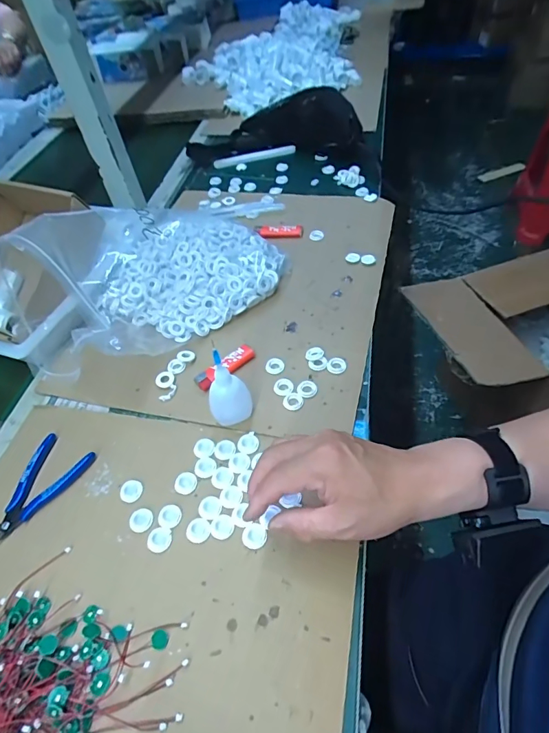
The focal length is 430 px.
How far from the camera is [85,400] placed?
54.3cm

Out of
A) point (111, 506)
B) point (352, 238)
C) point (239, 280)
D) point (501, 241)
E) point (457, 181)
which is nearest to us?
point (111, 506)

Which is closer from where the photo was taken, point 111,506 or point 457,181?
point 111,506

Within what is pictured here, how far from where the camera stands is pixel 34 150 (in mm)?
1101

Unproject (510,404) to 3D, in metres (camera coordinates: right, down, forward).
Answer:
(0.690, 0.112, 1.257)

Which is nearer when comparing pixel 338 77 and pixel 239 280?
pixel 239 280

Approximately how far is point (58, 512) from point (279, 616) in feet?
0.819

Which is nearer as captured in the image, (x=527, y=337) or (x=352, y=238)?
(x=352, y=238)

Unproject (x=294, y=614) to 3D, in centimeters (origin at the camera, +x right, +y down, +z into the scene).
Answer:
(1.7, 21.2, 36.7)

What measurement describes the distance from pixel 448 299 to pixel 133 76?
109.7cm

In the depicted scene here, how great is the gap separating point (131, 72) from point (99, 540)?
1.338 metres

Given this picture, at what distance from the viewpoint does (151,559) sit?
1.336ft

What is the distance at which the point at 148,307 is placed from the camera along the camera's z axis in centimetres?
62.0

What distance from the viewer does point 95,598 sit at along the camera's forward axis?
1.281ft

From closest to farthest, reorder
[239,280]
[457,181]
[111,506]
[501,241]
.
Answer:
[111,506] < [239,280] < [501,241] < [457,181]

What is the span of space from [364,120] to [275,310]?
0.799m

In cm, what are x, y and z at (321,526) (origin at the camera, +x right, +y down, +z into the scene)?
(3.6, 12.4, 33.2)

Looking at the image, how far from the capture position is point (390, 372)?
141.2cm

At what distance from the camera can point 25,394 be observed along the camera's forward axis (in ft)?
1.844

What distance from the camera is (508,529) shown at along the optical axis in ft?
1.146

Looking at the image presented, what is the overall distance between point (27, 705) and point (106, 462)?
21.3 centimetres

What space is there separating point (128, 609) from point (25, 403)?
1.011 ft

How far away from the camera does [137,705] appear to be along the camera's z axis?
336 millimetres
